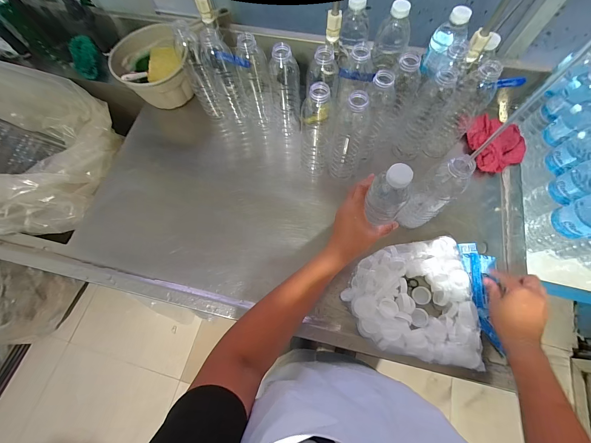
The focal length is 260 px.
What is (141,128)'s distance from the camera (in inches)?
24.93

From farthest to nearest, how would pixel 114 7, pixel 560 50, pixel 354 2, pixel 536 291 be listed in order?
pixel 114 7, pixel 560 50, pixel 354 2, pixel 536 291

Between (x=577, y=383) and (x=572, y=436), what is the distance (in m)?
1.30

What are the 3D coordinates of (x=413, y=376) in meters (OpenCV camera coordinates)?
(0.528, 0.691, 1.177)

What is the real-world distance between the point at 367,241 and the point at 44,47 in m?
1.00

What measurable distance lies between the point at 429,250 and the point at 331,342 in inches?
9.71

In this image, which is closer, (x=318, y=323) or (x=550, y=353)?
(x=318, y=323)

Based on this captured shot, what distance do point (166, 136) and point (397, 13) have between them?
1.837 feet

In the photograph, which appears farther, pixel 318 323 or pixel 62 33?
pixel 62 33

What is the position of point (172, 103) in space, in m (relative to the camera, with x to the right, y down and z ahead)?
(-0.298, -0.285, 0.640)

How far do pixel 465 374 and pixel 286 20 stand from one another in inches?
34.01

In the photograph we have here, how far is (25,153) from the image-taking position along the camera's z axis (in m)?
0.73

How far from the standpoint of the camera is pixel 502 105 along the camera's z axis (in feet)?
2.04

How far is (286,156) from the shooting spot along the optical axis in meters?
0.68

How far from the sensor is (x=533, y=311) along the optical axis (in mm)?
390

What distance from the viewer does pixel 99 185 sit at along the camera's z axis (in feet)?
2.03

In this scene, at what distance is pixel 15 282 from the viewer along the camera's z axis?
1008 millimetres

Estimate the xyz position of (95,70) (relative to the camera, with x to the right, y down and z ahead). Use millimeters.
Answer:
(-536, -404, 704)

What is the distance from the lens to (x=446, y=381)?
1.17 meters

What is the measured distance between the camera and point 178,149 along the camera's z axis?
67.5 cm

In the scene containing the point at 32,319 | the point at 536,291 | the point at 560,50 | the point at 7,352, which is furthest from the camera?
the point at 7,352

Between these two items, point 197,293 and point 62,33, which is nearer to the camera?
point 197,293

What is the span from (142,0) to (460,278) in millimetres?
1035
